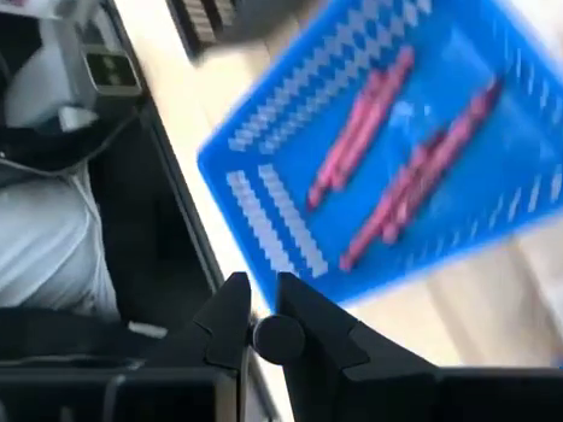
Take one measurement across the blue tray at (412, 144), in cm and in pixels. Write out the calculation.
Real span ≈ 15.0 cm
Opposite edges: (218, 204), (547, 64)
Span in the image = √((547 − 218)² + (204 − 64)²) = 358 px
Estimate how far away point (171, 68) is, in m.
0.320
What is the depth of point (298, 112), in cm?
21.6
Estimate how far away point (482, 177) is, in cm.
17.3
